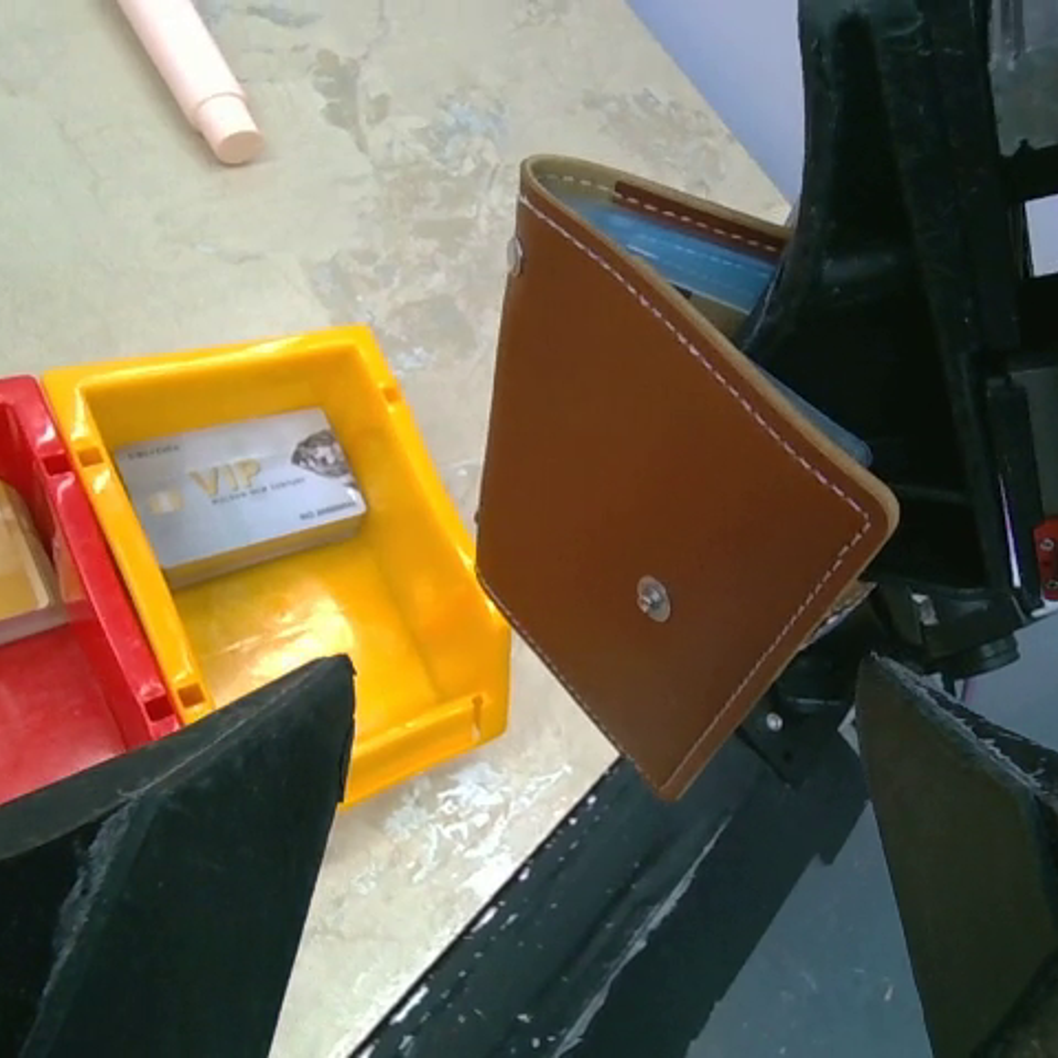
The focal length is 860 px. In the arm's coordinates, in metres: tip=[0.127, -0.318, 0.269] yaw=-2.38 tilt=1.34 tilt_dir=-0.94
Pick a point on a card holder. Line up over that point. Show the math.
Card holder: at (675, 527)
Where the gripper would land: (330, 843)
Gap right in the image ≈ 0.004 m
Gap up in the image ≈ 0.020 m
Image right, in the arm's axes = (cos(yaw), sin(yaw)) = (cos(-2.38), sin(-2.38)) = (-0.724, -0.690)
Image up, in the arm's axes = (-sin(yaw), cos(yaw)) = (0.690, -0.724)
Move = gap right · image right + gap up · image up = 0.004 · (-0.724, -0.690) + 0.020 · (0.690, -0.724) = (0.011, -0.017) m
New position = tip + move = (0.127, -0.318) + (0.011, -0.017) = (0.138, -0.335) m
Length of the move = √(0.011² + (-0.017)²) = 0.02025 m
Lined up before moving (within 0.02 m)? 0.02025 ≥ 0.02, so no
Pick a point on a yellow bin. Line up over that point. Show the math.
Yellow bin: at (393, 596)
Where the gripper would land: (330, 843)
Gap right in the image ≈ 0.012 m
Gap up in the image ≈ 0.109 m
Image right, in the arm's axes = (cos(yaw), sin(yaw)) = (cos(-2.38), sin(-2.38)) = (-0.724, -0.690)
Image up, in the arm's axes = (-sin(yaw), cos(yaw)) = (0.690, -0.724)
Move = gap right · image right + gap up · image up = 0.012 · (-0.724, -0.690) + 0.109 · (0.690, -0.724) = (0.067, -0.087) m
New position = tip + move = (0.127, -0.318) + (0.067, -0.087) = (0.194, -0.405) m
Length of the move = √(0.067² + (-0.087)²) = 0.110 m
Lined up before moving (within 0.02 m)? 0.110 ≥ 0.02, so no
